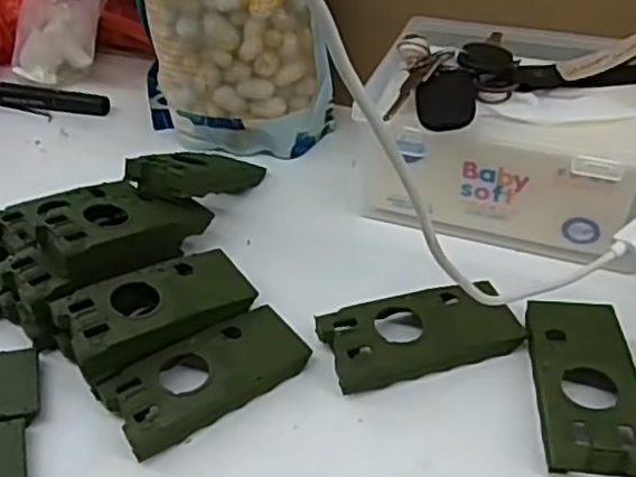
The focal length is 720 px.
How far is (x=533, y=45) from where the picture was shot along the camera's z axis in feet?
1.571

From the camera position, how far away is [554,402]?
348 millimetres

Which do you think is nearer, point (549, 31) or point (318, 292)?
point (318, 292)

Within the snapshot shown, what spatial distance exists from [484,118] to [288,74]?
0.492ft

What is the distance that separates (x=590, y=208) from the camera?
413 mm

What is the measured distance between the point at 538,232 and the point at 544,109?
7.3 centimetres

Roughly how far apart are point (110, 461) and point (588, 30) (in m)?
0.393

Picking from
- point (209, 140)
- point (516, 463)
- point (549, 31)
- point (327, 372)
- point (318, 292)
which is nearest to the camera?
point (516, 463)

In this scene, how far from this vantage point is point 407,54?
0.457 m

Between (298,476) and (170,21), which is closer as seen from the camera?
(298,476)

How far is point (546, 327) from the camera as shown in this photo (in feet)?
1.266

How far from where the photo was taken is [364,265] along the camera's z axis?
0.444 meters

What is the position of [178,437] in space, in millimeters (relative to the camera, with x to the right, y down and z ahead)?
(-68, 97, 347)

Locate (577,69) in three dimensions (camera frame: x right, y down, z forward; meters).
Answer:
(0.153, -0.100, 0.433)

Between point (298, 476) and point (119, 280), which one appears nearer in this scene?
point (298, 476)

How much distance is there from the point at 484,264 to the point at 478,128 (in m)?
0.086

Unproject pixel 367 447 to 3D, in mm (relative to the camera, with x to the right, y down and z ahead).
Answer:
(24, 102, 352)

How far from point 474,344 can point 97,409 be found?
0.202 metres

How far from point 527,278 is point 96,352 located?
25.1cm

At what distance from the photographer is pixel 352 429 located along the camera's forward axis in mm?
359

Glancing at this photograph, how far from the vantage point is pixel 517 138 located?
408mm

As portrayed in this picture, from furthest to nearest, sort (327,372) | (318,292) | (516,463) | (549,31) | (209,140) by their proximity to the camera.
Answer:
(209,140) → (549,31) → (318,292) → (327,372) → (516,463)

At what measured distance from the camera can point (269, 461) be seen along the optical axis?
347 millimetres
